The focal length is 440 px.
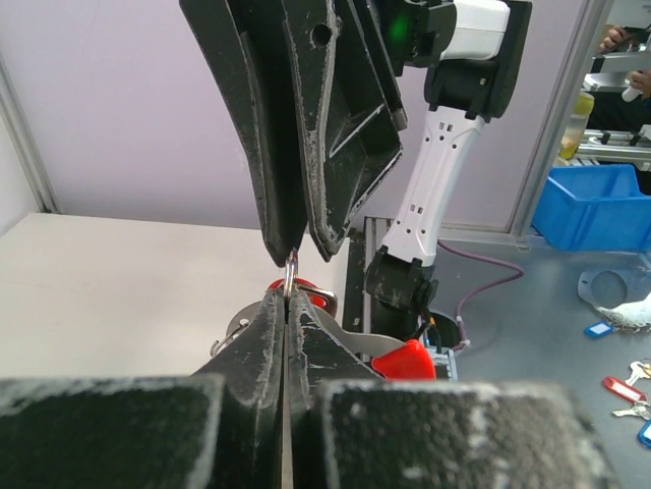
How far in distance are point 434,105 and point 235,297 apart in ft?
1.392

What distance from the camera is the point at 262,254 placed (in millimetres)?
821

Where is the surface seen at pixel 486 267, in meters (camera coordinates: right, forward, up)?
(0.289, 0.813, -0.041)

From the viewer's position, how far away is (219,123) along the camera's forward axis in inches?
32.46

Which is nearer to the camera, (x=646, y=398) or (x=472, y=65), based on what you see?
(x=472, y=65)

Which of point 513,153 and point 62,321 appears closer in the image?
point 62,321

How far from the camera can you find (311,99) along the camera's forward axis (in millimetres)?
160

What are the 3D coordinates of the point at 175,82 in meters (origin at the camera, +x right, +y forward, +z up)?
(-0.277, 0.785, 0.299)

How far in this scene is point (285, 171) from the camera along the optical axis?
16.6cm

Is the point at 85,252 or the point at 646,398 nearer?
the point at 646,398

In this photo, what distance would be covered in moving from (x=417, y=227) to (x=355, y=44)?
1.305ft

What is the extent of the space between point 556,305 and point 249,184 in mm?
598

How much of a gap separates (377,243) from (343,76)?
2.237 feet

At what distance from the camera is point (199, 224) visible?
37.93 inches

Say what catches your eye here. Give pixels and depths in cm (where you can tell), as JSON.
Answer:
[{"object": "blue bin", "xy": [615, 204], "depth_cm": 78.9}, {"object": "keys", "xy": [350, 343]}, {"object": "keyring", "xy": [290, 276]}]

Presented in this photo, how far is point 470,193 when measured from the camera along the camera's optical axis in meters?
0.870

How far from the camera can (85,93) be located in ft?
2.651

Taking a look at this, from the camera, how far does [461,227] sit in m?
0.904
